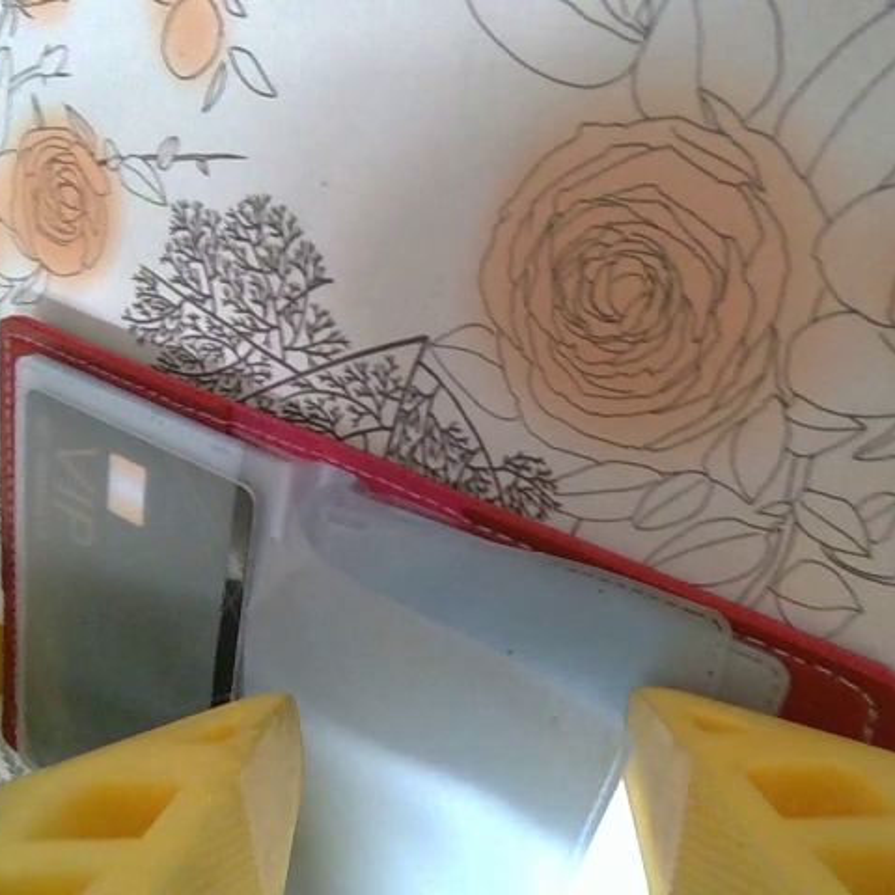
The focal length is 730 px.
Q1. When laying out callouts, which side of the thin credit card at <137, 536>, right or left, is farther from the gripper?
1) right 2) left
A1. 2

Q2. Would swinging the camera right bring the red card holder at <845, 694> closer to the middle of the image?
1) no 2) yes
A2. 2

